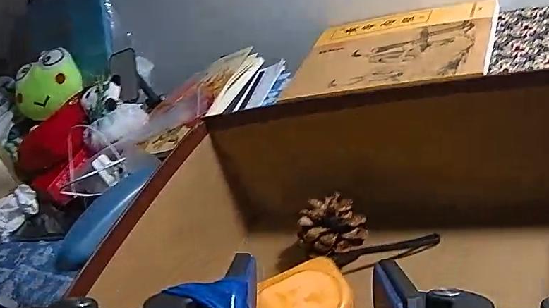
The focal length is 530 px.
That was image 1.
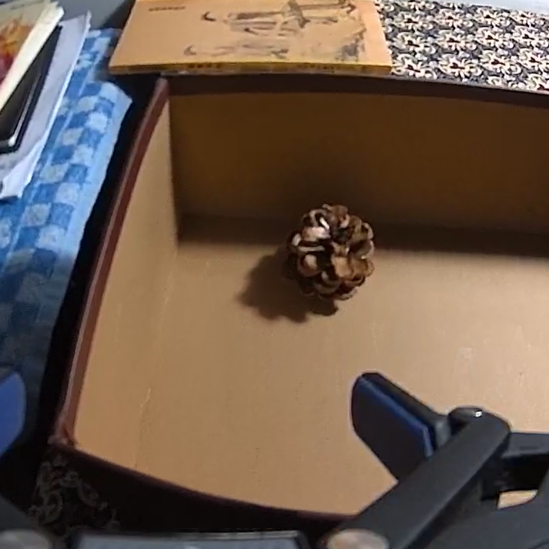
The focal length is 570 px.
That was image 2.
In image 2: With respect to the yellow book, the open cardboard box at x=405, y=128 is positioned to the right in the frame.
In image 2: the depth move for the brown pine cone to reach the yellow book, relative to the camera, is farther
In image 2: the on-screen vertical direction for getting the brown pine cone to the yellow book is up
